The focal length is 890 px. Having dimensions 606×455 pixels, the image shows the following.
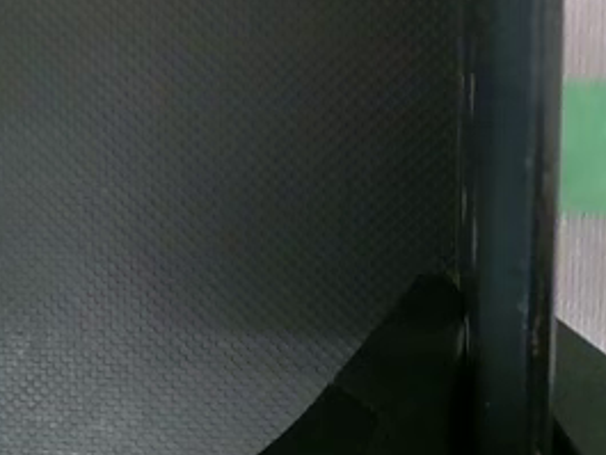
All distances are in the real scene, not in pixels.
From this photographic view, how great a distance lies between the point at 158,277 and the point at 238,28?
39mm

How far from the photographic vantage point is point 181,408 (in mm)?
140

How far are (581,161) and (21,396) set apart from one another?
9.3 cm

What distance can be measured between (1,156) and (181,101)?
1.19 inches

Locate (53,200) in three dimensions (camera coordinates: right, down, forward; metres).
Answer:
(-0.038, -0.004, 0.139)

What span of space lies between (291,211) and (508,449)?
68mm

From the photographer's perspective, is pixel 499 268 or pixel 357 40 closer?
pixel 499 268

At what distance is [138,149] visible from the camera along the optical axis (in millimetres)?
134

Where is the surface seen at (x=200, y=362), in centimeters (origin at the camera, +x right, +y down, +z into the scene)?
(-1.5, 2.0, 13.8)

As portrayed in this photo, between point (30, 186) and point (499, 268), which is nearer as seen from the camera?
point (499, 268)

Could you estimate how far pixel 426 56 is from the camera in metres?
0.12

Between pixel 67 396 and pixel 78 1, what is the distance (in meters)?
0.06

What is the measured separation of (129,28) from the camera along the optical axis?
131 mm

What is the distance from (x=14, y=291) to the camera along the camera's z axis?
0.14 m

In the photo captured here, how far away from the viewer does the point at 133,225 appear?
13.7cm

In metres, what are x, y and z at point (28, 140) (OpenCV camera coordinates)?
(-0.041, -0.013, 0.138)

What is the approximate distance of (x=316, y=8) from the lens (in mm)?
125

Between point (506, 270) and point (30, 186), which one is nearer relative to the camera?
point (506, 270)

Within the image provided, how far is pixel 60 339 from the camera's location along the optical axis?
0.468ft

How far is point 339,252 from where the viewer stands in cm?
13.0
